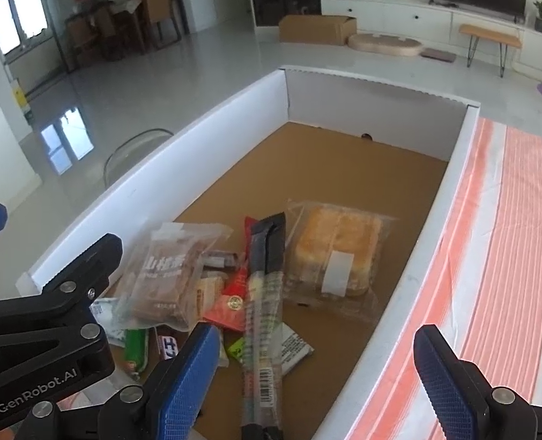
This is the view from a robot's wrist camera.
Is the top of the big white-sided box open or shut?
The top of the box is open.
Find which of the spot at column 455, row 64 and the spot at column 193, row 16 lies farther from the camera.
The spot at column 193, row 16.
Tell me how far into the scene the spot at column 95, row 358 sits, measured from the camera.
0.3 feet.
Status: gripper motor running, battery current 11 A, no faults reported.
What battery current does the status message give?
The battery current is 11 A.
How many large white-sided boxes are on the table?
Just one.
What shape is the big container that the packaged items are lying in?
It is a rectangular box.
Can you tell how far the spot at column 473, row 319 is from the camera?
0.8 feet.
Is the spot at column 259, row 187 nearer to the camera than the spot at column 264, row 305, or the other way round?
The spot at column 264, row 305.
